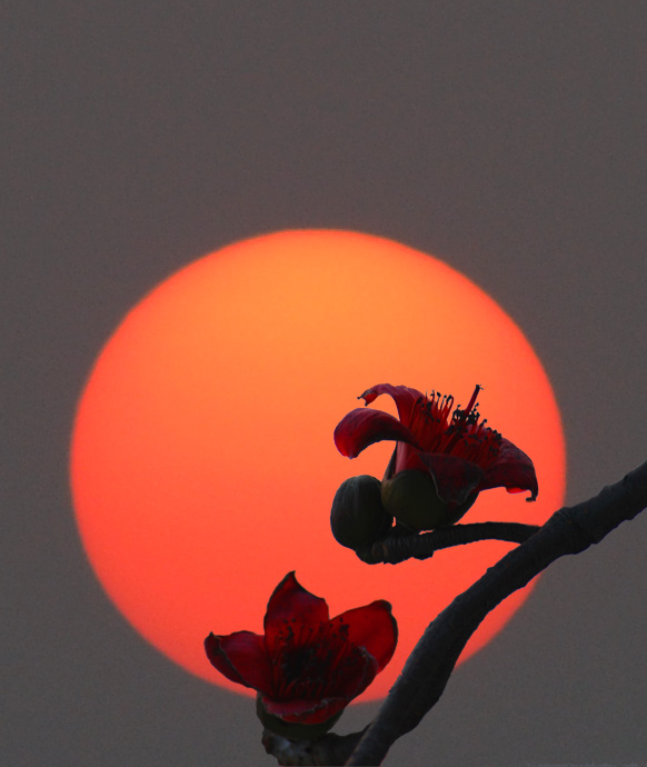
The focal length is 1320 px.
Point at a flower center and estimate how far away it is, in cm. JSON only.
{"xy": [454, 429], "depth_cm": 64.7}
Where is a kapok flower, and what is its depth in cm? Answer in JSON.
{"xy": [435, 455], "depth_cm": 62.3}
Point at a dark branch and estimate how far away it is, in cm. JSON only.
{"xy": [443, 540], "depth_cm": 62.4}
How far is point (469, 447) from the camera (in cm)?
64.7
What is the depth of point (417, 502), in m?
0.628
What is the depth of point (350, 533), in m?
0.644
